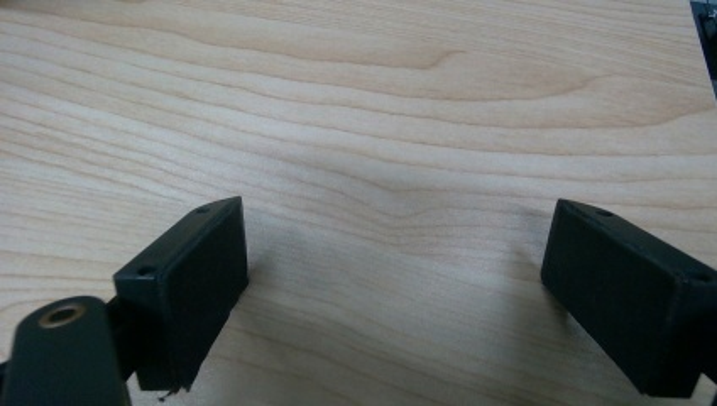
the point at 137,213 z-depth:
4.4 inches.
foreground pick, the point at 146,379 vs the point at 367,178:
The point at 146,379.
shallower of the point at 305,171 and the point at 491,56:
The point at 305,171.
